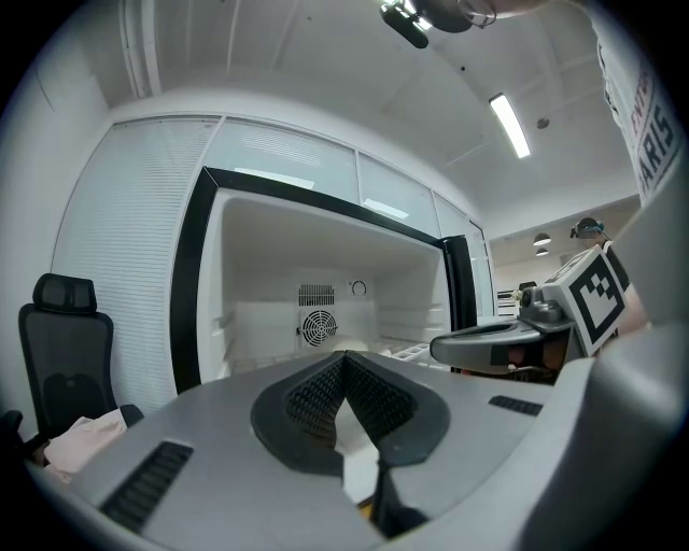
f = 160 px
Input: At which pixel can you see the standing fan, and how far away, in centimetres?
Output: standing fan not found
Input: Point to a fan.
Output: (319,324)
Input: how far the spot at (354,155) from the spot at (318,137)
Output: 33.2 cm
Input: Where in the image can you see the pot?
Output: no pot in view
